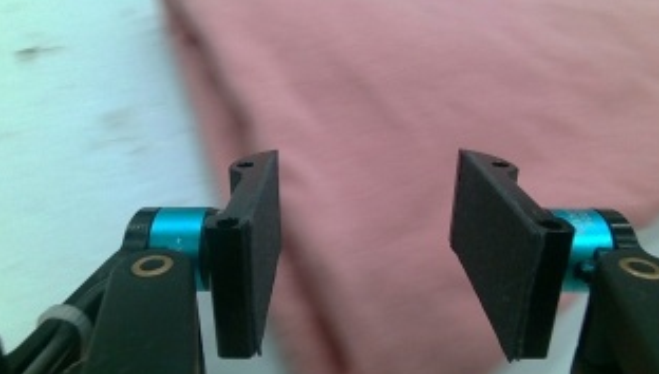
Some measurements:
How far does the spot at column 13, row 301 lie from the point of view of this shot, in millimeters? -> 119 mm.
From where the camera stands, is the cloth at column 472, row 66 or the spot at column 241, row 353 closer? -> The spot at column 241, row 353.
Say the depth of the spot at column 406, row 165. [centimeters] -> 14.1 cm.
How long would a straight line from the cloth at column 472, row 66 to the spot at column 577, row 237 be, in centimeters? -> 10.8 cm.
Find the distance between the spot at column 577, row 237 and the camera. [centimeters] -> 7.8 cm.
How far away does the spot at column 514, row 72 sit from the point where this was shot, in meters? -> 0.172 m.
